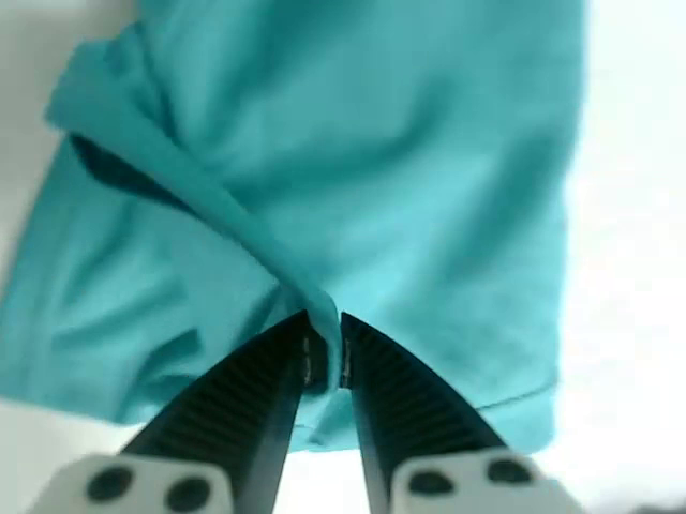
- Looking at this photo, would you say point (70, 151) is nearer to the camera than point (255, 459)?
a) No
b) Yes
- a
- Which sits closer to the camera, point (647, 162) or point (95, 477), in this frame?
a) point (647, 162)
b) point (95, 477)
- b
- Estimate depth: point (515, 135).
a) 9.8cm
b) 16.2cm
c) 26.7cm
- b
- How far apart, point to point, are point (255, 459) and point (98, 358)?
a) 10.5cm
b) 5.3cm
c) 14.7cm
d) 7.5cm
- a
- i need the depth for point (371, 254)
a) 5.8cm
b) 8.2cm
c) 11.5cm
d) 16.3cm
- d
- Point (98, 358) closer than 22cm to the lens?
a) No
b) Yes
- b
